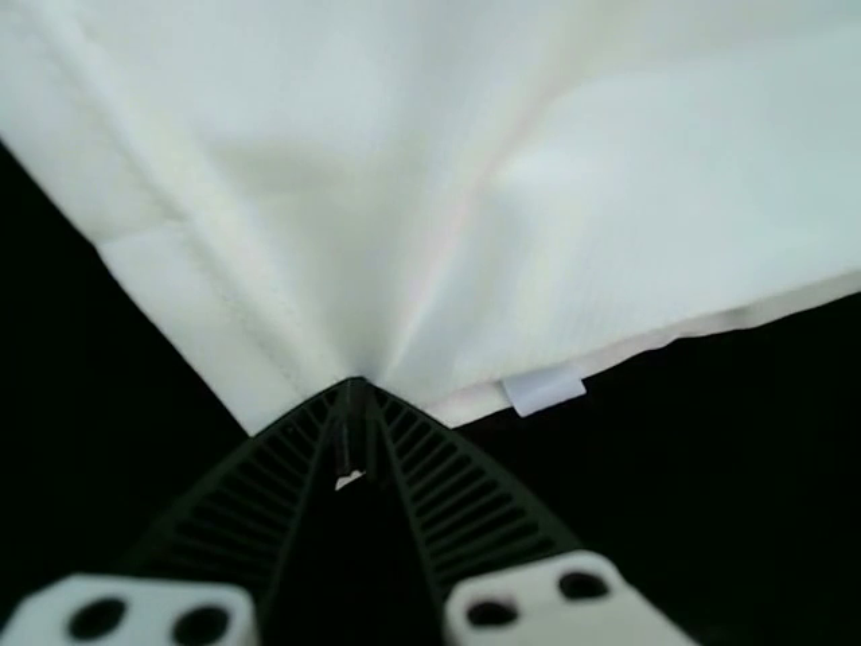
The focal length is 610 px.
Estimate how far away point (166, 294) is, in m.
0.136
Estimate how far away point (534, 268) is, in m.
0.149
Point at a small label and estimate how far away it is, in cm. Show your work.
Location: (545, 390)
Edges: (509, 400), (579, 374)
Span in the image = √((579 - 509)² + (400 - 374)²) = 75 px
Real span ≈ 1.9 cm
Distance = focal length × real span / span in the image = 610 × 1.9 / 75 = 15.5 cm
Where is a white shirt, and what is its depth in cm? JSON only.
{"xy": [444, 189], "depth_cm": 14.2}
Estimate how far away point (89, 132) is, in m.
0.126
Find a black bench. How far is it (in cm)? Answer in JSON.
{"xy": [754, 446], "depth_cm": 16.6}
